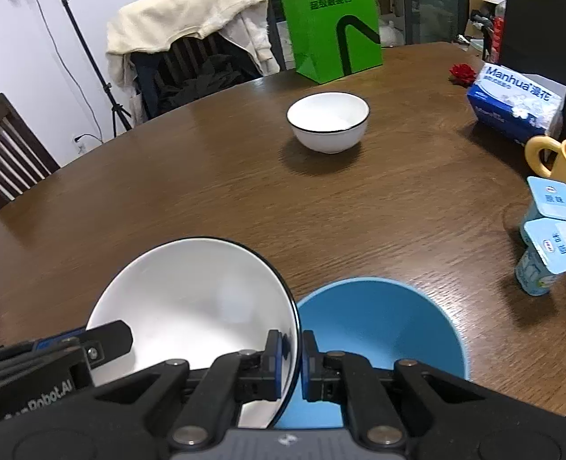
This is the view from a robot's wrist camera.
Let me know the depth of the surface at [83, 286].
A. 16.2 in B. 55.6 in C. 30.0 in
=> A.
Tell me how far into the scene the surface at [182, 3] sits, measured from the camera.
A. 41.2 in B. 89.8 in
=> A.
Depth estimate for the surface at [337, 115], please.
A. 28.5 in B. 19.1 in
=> B.
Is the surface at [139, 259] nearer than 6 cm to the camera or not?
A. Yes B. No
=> B.
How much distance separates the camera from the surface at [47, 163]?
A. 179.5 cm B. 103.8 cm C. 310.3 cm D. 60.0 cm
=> B.
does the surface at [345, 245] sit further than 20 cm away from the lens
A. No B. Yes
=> B.
